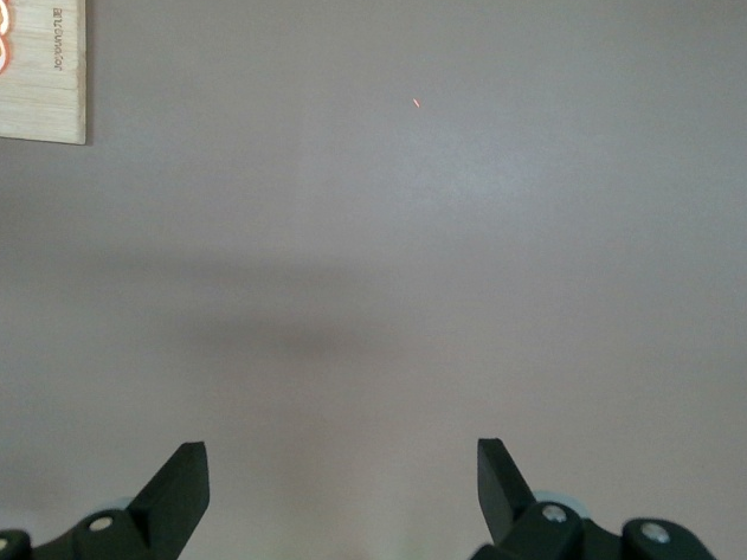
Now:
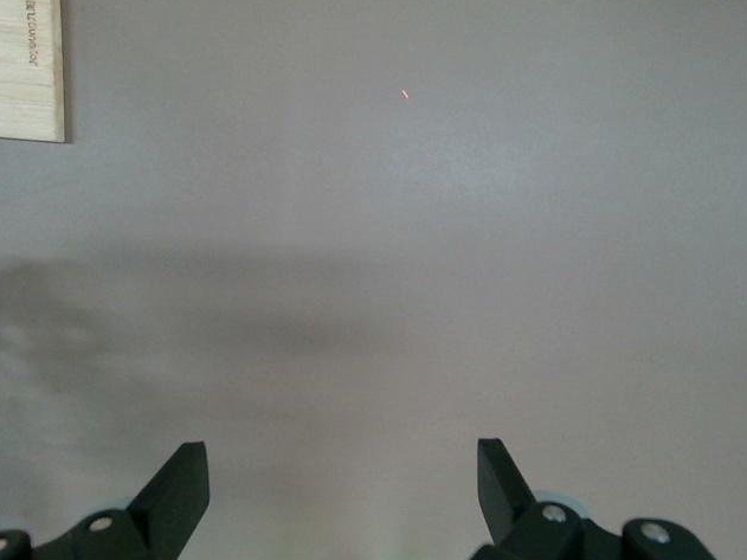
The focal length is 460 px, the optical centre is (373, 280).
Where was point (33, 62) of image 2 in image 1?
[58, 66]
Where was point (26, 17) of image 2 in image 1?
[53, 23]
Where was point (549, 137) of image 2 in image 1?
[555, 147]
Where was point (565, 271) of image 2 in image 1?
[568, 276]
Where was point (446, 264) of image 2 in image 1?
[454, 268]
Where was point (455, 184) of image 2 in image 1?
[463, 190]
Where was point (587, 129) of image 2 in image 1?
[591, 139]
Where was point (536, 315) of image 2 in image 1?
[540, 318]
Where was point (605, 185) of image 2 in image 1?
[608, 193]
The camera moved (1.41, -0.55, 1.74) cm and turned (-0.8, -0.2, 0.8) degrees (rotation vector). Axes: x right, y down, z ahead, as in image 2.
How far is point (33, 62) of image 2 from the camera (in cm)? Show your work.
Same point in image 1: (58, 66)
Lens distortion: small
Corrected for the turn = (58, 66) rotated by (0.8, 0.2, -0.8) degrees = (55, 63)
Disparity in x = 55 - 33 = 22 px
Pixels from centre = 55 - 373 = -318 px
Depth = (focal length * move right - pixels from centre * move ahead) / disparity = (460 * 1.41 - (-318) * 1.74) / 22 = (648.6 - (-553.32)) / 22 = 1201.92 / 22 = 54.6 cm
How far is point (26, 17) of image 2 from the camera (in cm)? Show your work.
Same point in image 1: (53, 23)
Lens distortion: small
Corrected for the turn = (53, 23) rotated by (0.8, 0.2, -0.8) degrees = (49, 20)
Disparity in x = 49 - 26 = 23 px
Pixels from centre = 49 - 373 = -324 px
Depth = (focal length * move right - pixels from centre * move ahead) / disparity = (460 * 1.41 - (-324) * 1.74) / 23 = (648.6 - (-563.76)) / 23 = 1212.36 / 23 = 52.7 cm
